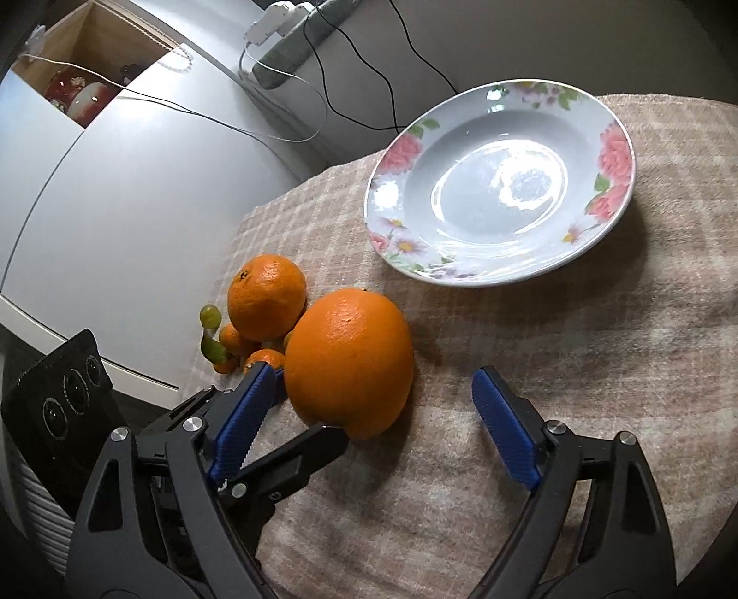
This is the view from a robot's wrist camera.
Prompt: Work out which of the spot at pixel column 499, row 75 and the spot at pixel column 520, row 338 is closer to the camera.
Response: the spot at pixel column 520, row 338

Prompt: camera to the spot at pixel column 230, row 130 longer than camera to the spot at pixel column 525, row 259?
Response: yes

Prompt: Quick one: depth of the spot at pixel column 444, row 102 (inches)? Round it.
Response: roughly 8 inches

